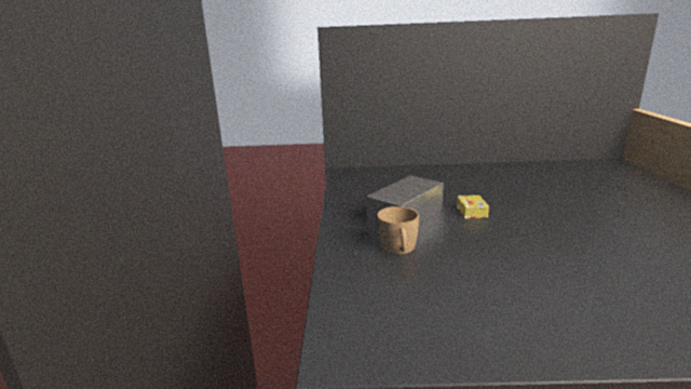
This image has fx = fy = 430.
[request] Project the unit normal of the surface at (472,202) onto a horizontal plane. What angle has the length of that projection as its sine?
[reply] 2°
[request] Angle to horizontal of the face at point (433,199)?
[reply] 90°
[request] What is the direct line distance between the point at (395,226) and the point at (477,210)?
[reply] 0.266 m
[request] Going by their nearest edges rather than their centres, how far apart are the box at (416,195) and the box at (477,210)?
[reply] 0.040 m
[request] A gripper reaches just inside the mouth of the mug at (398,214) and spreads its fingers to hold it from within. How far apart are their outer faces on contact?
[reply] 0.078 m
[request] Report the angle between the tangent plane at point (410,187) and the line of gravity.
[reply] 90°
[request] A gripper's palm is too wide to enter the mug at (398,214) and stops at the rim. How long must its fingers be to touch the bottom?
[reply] 0.065 m
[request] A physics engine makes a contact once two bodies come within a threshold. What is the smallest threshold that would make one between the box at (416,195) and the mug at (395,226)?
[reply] 0.009 m
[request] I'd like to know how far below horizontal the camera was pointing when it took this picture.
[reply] 21°
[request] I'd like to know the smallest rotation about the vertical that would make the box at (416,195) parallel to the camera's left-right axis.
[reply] 48°
